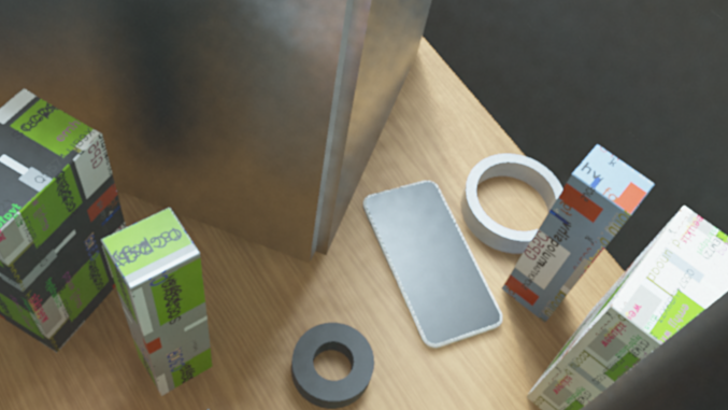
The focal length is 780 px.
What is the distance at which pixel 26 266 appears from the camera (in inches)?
19.60

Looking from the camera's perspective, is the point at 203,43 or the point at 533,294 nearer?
the point at 203,43

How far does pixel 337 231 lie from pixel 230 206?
0.10 m

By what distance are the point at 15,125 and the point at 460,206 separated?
1.262ft

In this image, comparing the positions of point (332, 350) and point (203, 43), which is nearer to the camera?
point (203, 43)

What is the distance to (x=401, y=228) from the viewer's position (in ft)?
2.26

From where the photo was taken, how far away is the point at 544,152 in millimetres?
1012

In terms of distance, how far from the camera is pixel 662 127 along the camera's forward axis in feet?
2.69

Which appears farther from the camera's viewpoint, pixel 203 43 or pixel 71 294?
pixel 71 294

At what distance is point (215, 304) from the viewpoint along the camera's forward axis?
63.7cm

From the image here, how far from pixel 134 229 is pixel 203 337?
0.13 metres

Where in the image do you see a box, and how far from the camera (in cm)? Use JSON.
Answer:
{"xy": [29, 215], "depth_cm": 47.2}

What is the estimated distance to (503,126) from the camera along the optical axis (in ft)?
3.50

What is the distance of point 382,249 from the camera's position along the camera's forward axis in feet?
2.23

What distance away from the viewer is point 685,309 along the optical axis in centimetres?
48.4

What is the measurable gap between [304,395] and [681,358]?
0.39m

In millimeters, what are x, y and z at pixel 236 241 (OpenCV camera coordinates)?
(-110, 31, 670)

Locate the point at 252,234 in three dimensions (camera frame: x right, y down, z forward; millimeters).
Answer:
(-94, 25, 658)
